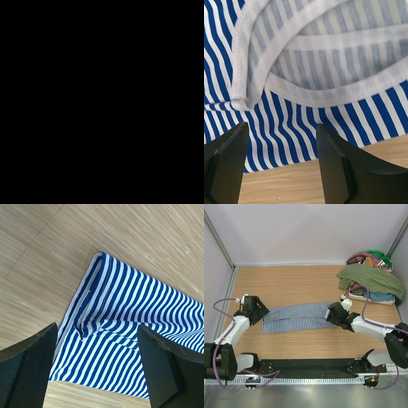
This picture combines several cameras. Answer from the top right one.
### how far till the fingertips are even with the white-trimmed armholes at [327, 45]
Approximately 5.3 centimetres.

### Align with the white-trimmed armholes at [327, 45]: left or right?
It's right for the white-trimmed armholes at [327, 45].

